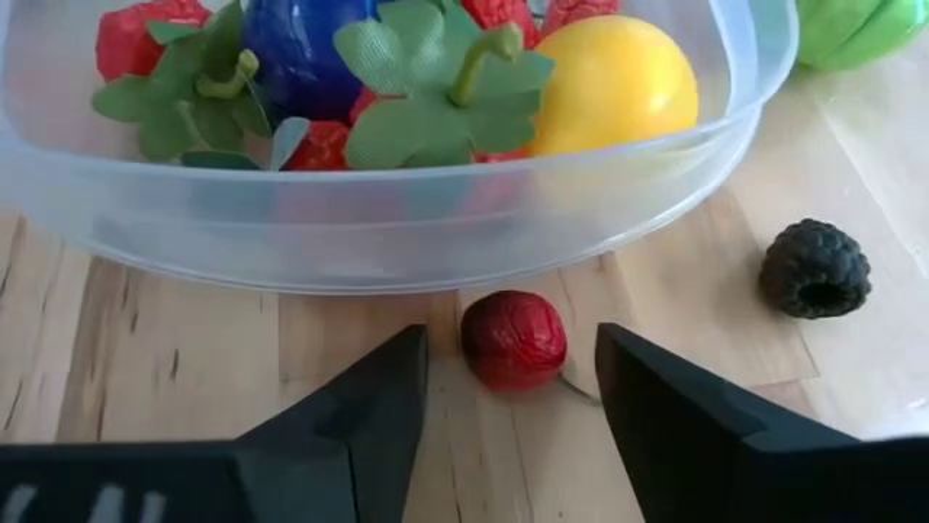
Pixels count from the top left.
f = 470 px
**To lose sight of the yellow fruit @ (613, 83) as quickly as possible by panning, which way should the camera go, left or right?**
left

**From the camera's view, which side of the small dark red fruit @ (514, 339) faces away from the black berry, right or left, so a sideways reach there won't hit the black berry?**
left

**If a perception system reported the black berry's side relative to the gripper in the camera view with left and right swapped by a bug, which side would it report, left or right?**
left

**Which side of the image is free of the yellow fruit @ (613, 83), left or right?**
left

